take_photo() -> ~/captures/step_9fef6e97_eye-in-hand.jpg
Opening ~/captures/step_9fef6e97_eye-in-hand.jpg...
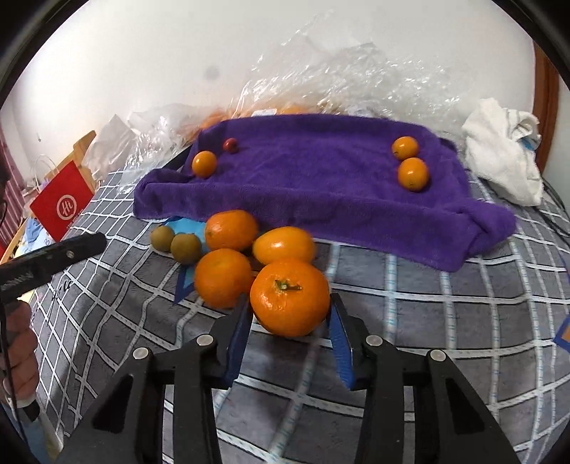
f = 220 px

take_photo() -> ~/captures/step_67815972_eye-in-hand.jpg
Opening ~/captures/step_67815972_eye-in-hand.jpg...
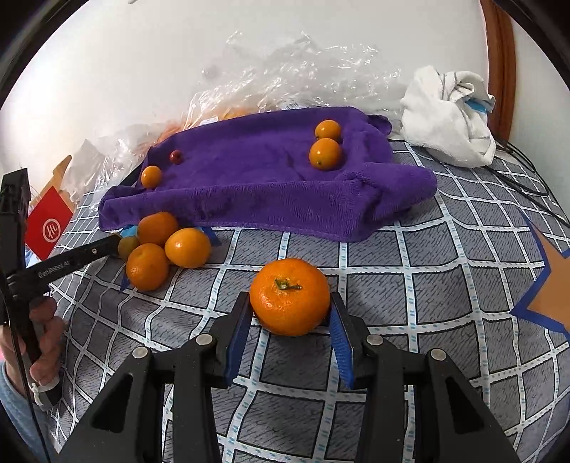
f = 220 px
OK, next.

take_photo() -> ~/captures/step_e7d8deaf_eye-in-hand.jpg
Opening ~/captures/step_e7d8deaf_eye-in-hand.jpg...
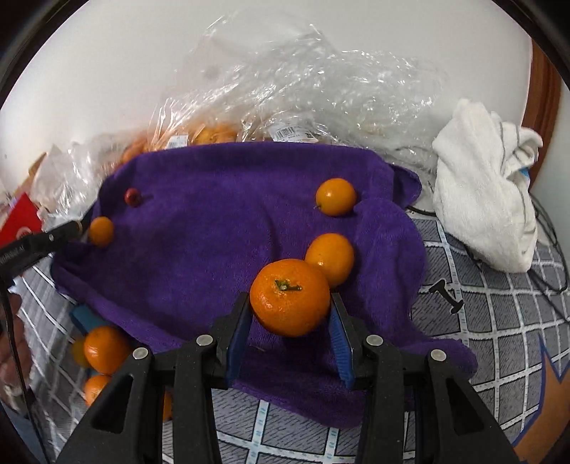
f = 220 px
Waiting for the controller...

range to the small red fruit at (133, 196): 214 mm
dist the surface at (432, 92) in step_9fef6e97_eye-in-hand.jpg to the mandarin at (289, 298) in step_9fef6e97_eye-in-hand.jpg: 417 mm
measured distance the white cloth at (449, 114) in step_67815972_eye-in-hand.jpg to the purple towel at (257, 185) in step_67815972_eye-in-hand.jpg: 217 mm
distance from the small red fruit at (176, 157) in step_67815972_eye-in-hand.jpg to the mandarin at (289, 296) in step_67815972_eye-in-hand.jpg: 311 mm
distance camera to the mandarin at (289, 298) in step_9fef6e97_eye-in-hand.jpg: 99 mm
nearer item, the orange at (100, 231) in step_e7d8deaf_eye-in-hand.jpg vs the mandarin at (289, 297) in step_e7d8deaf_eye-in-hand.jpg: the mandarin
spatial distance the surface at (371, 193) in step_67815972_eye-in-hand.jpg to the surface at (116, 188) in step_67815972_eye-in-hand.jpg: 323 mm
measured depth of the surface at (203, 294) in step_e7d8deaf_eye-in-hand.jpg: 148 mm
